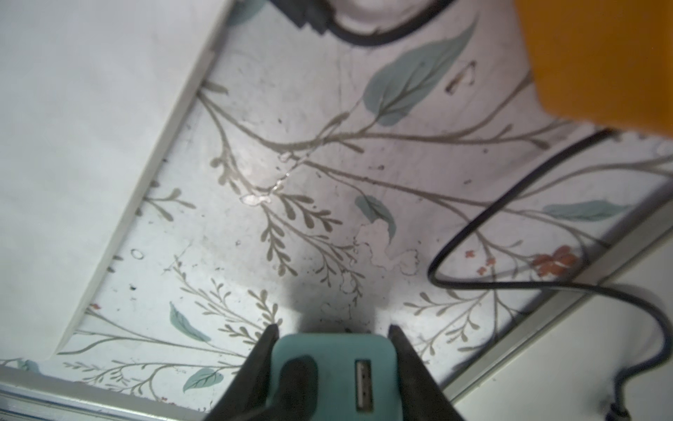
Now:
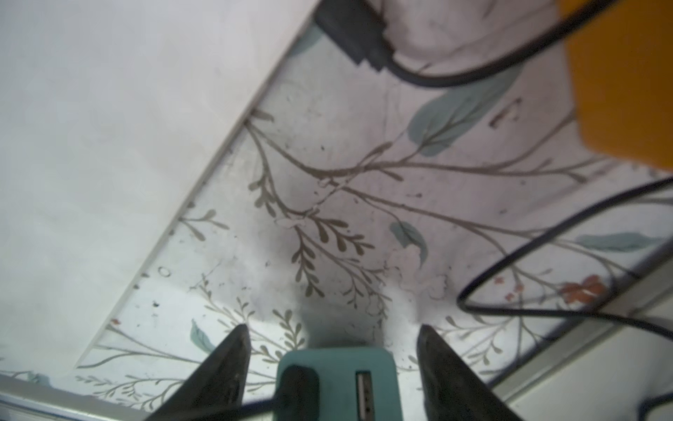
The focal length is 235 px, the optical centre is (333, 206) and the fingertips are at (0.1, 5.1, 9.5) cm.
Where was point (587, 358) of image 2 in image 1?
[558, 329]
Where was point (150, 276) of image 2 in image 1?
[124, 259]
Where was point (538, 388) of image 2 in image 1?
[513, 361]
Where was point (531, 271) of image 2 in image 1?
[502, 243]
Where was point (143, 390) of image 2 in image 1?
[130, 375]
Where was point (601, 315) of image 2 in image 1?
[571, 285]
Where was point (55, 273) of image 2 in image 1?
[24, 255]
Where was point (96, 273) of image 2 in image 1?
[61, 255]
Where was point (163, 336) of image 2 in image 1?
[144, 320]
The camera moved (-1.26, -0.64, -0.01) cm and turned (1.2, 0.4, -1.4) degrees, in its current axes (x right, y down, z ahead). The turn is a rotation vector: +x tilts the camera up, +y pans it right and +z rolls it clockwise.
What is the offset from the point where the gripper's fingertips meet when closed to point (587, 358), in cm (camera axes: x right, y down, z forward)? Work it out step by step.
In image 1: (558, 329)
Lens distortion: small
Without the rotation = (558, 329) rotated by (-1.2, -0.4, 1.4) degrees = (554, 340)
Shift in x = 554 − 587 = -33 px
Pixels from centre = 554 − 333 = 221 px
Depth = (focal length × move right − pixels from centre × move ahead) ÷ shift = (235 × (-1.26) − 221 × (-0.01)) ÷ (-33) = (-296.1 − (-2.21)) ÷ (-33) = -293.89 ÷ (-33) = 8.9 cm
Right of the camera ≈ 9.6 cm
Down from the camera ≈ 5.4 cm
From the fingertips = (right, down, depth) − fingertips = (9.6, 5.4, 8.9) − (0.1, 5.1, 9.5) = (9.5, 0.3, -0.6) cm
Between the fingers? no
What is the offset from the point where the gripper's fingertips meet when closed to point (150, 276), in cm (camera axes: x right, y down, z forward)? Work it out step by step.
In image 1: (124, 259)
Lens distortion: small
Without the rotation = (124, 259) rotated by (-1.2, -0.4, 1.4) degrees = (119, 259)
Shift in x = 119 − 150 = -31 px
Pixels from centre = 119 − 333 = -214 px
Depth = (focal length × move right − pixels from centre × move ahead) ÷ shift = (235 × (-1.26) − (-214) × (-0.01)) ÷ (-31) = (-296.1 − 2.14) ÷ (-31) = -298.24 ÷ (-31) = 9.6 cm
Right of the camera ≈ -7.5 cm
Down from the camera ≈ 2.7 cm
From the fingertips = (right, down, depth) − fingertips = (-7.5, 2.7, 9.6) − (0.1, 5.1, 9.5) = (-7.6, -2.4, 0.1) cm
Between the fingers? no
